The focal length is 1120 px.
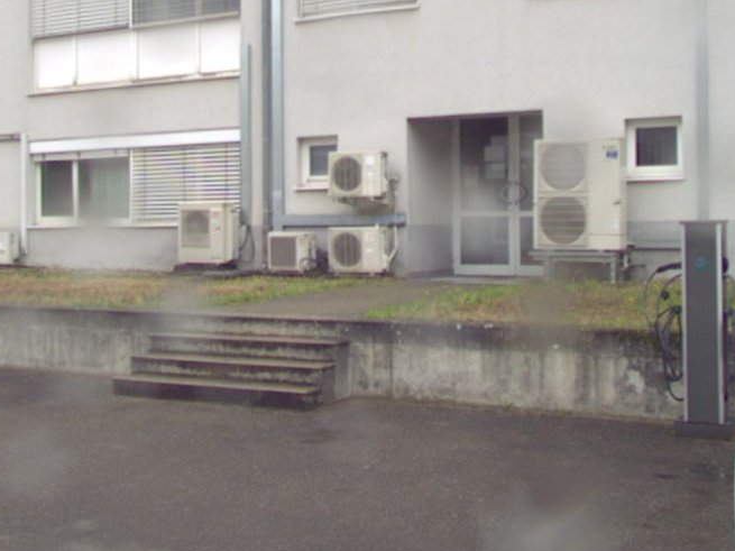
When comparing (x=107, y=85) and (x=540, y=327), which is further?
(x=107, y=85)

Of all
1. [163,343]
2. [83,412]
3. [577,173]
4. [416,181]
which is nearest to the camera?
[163,343]

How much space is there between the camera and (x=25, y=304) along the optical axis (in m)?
11.8

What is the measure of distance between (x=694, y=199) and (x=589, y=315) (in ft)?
15.6

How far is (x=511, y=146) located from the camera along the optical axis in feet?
53.7

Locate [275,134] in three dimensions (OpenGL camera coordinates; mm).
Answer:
(-1363, 2016, -16255)

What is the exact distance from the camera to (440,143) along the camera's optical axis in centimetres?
1632

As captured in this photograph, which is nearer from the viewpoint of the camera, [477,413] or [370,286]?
[477,413]

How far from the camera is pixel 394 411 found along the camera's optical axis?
9.32 m

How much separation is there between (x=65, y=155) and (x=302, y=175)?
4.56 meters

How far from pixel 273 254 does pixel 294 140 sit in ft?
5.52

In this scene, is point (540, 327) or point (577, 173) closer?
point (540, 327)

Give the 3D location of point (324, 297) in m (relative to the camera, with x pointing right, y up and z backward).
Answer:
(-0.48, -0.23, -12.37)

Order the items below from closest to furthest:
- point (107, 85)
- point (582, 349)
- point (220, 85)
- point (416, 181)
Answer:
point (582, 349) < point (416, 181) < point (220, 85) < point (107, 85)

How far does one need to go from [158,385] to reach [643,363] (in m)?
4.01

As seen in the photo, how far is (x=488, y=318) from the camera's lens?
9796mm

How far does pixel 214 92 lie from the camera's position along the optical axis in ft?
54.7

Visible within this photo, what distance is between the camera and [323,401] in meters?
9.11

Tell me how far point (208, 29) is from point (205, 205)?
9.03ft

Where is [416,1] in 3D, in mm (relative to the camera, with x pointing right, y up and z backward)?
(660, 3642, -15280)

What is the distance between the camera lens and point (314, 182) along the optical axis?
53.1 ft

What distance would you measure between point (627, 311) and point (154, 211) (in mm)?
9264

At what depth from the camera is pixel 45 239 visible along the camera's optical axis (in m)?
18.3
